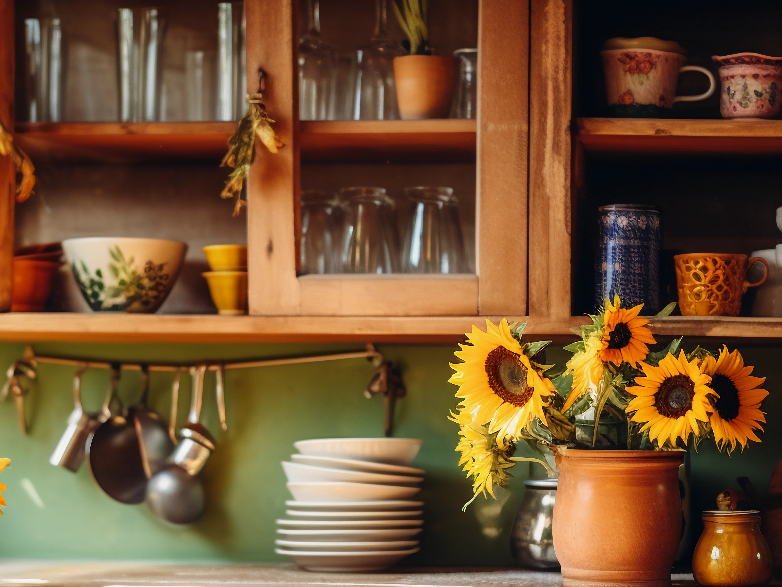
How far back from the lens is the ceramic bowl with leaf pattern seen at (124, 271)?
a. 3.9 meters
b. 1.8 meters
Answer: b
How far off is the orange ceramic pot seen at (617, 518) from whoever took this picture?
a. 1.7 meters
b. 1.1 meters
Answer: a
